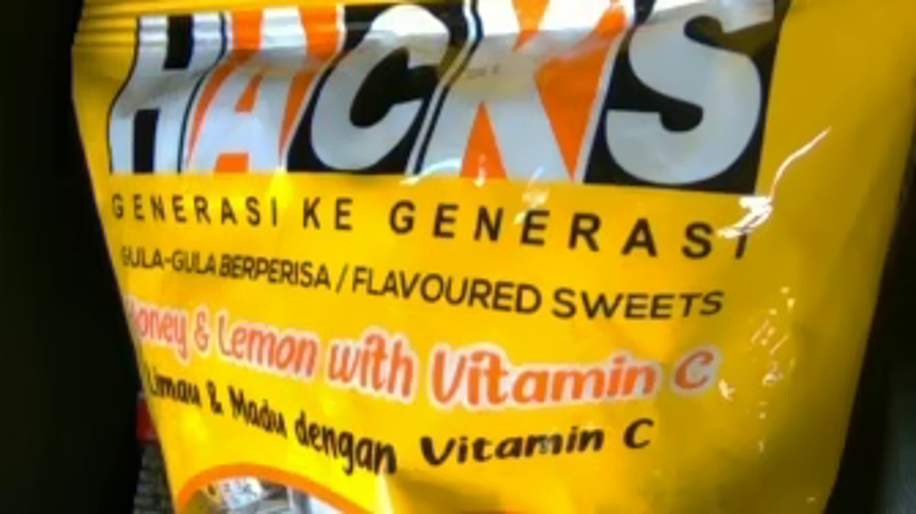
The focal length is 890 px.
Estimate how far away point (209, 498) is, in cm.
11.6
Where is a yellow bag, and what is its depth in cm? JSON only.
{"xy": [471, 261], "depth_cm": 9.4}
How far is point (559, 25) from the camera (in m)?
0.093
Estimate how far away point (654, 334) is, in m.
0.094
